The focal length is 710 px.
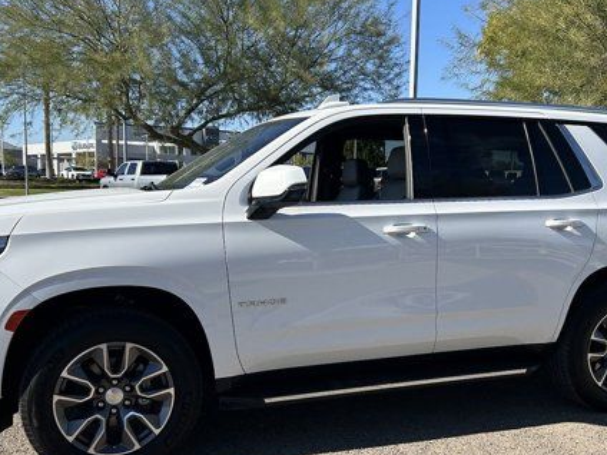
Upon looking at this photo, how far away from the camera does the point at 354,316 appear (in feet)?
12.7

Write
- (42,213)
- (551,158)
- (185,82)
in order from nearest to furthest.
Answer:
1. (42,213)
2. (551,158)
3. (185,82)

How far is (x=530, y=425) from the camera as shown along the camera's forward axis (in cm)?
438

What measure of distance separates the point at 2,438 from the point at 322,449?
186cm

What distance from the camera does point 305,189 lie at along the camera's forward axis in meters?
3.77

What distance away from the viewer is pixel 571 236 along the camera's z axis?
435 cm

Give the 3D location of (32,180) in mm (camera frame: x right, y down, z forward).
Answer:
(-21246, -3606, 56902)

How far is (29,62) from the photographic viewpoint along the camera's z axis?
21.8m

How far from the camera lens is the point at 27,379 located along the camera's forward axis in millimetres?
3447

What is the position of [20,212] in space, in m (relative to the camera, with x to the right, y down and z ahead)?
(-1.36, -0.07, 3.49)

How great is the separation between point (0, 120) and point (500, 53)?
17793 mm

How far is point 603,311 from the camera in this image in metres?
4.45

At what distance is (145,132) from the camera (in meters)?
25.4

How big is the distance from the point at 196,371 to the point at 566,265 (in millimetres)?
2336

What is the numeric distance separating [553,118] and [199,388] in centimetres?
281

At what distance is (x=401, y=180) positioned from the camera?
4.23m

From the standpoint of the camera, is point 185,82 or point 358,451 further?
point 185,82

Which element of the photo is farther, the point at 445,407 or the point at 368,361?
the point at 445,407

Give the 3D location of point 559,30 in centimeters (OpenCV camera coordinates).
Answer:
(350, -269, 974)

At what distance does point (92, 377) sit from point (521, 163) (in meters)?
2.84

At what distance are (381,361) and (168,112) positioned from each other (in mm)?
19674

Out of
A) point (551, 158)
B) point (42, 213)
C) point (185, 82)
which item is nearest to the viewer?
point (42, 213)

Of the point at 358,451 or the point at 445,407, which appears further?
the point at 445,407
